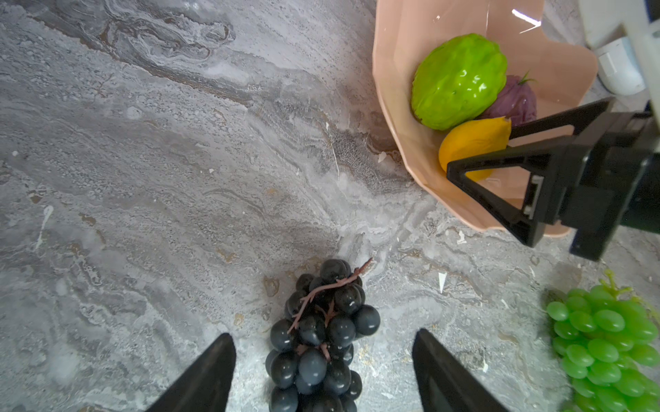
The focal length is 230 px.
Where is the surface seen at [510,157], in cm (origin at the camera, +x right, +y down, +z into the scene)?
(12.5, -3.4, 15.4)

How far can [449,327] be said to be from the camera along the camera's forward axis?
23.0 centimetres

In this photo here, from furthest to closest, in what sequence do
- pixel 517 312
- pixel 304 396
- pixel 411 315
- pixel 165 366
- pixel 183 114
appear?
pixel 517 312 > pixel 411 315 > pixel 183 114 > pixel 165 366 > pixel 304 396

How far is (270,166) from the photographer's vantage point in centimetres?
20.5

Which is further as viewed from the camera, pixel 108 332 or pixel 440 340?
pixel 440 340

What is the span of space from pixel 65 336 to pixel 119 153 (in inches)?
4.86

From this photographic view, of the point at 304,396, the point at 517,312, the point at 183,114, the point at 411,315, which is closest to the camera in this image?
the point at 304,396

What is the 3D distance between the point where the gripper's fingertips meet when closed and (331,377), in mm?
72

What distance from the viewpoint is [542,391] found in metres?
0.250

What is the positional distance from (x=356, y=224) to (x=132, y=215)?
18.0 centimetres

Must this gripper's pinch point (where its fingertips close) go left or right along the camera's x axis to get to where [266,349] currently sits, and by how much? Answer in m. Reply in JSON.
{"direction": "left", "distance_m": 0.044}

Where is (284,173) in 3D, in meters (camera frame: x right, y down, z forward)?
(-0.035, -0.032, 0.207)

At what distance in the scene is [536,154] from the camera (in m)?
0.140

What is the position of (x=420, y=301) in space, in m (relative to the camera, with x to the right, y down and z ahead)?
(0.095, 0.082, 0.226)

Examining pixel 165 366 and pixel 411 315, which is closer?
pixel 165 366

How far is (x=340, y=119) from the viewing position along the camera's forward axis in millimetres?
228

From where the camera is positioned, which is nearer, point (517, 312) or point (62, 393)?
point (62, 393)

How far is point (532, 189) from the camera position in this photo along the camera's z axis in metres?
0.150

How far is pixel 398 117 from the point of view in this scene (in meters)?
0.219

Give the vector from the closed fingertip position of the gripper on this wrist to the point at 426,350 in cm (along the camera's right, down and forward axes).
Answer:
(3.7, -0.5, -1.2)

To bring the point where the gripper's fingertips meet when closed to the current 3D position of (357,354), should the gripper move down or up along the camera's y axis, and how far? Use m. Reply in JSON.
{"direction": "down", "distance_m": 0.066}

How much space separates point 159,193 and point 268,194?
0.083 metres

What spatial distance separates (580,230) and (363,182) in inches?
5.85

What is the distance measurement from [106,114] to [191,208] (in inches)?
3.63

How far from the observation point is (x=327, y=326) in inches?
5.89

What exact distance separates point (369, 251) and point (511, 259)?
176 millimetres

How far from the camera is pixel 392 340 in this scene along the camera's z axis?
214 millimetres
